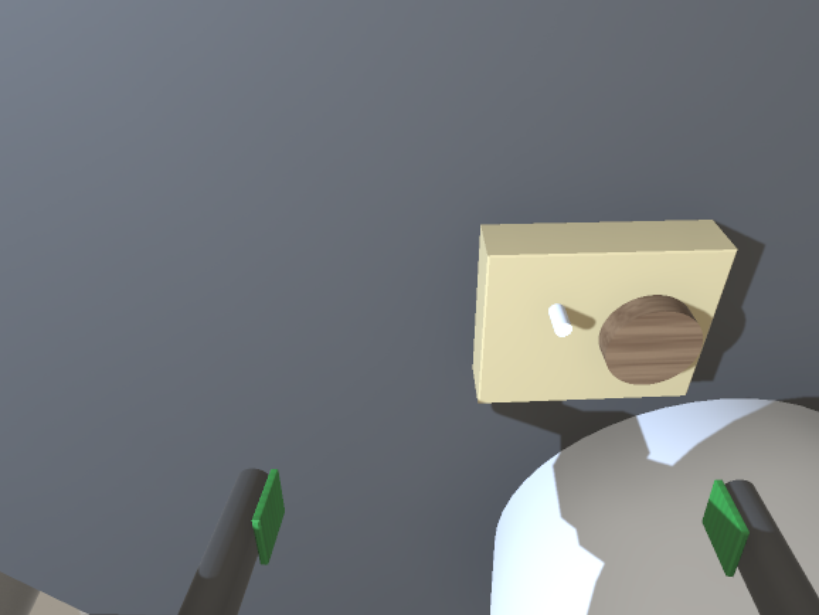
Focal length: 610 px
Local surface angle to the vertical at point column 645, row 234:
0 deg
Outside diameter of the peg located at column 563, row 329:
0.2 inches
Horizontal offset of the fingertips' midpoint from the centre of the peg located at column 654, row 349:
1.9 inches
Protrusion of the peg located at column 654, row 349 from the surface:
0.3 inches
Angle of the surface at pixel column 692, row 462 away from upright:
11 deg
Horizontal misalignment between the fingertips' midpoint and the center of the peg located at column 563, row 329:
1.0 inches
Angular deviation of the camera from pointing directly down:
37 deg
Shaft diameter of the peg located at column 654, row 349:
1.0 inches
